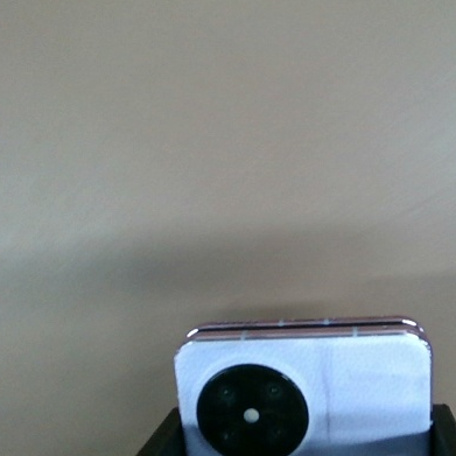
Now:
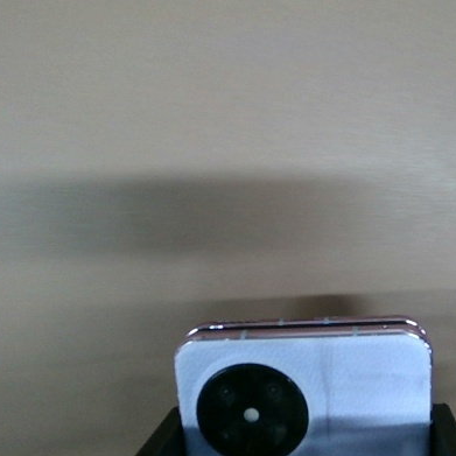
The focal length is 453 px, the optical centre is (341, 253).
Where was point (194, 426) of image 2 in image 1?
on the gripper
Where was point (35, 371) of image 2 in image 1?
out of view
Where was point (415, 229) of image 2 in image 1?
out of view
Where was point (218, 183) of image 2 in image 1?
out of view
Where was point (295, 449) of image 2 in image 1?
moved
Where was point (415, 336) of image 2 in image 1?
moved
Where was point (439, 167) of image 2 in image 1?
out of view
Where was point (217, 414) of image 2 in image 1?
moved
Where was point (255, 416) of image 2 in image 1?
moved
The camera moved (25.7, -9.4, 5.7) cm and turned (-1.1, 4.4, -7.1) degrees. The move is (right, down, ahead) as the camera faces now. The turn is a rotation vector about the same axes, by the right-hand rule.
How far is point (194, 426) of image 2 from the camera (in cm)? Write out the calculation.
In image 1: it moves with the camera, so can't triangulate
Estimated depth ≈ 13.0 cm
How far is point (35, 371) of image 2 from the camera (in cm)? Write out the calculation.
In image 1: out of view, so can't triangulate
Estimated depth ≈ 17.6 cm
